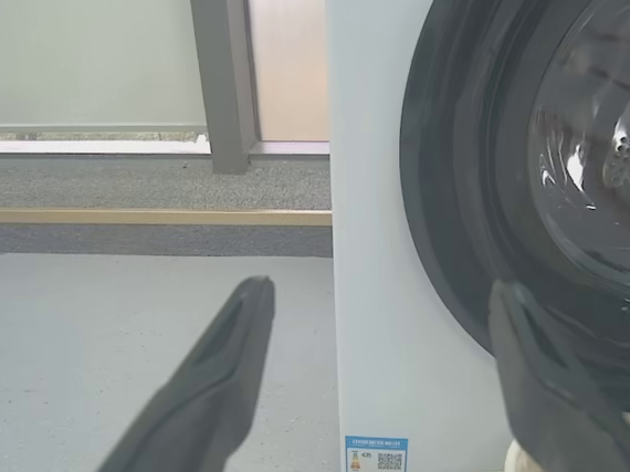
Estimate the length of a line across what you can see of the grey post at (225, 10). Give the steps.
True size ≈ 12.6 cm
Opposite edges: (192, 13), (248, 8)
Apparent size = √((248 − 192)² + (13 − 8)²) = 56 px
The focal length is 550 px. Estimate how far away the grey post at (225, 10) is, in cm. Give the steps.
Distance = focal length × true size ÷ apparent size = 550 × 12.6 ÷ 56 = 123.8 cm
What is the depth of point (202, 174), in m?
1.39
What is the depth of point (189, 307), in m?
1.09
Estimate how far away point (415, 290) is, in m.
0.49
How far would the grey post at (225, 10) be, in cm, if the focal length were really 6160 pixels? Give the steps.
Distance = focal length × true size ÷ apparent size = 6160 × 12.6 ÷ 56 = 1386.0 cm
